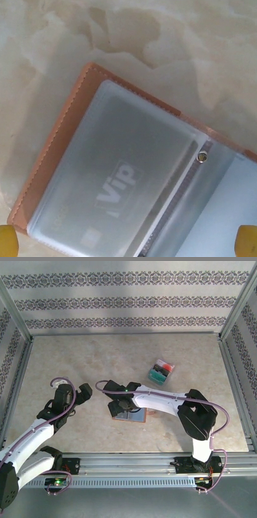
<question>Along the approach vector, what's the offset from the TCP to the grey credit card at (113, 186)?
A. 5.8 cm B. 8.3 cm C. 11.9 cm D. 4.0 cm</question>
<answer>D. 4.0 cm</answer>
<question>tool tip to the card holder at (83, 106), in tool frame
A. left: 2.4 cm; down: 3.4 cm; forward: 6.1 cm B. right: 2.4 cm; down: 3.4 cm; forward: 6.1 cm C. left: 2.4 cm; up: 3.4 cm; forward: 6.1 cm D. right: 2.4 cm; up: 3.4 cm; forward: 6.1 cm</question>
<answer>C. left: 2.4 cm; up: 3.4 cm; forward: 6.1 cm</answer>
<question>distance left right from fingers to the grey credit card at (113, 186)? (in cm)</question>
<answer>left: 0.7 cm</answer>
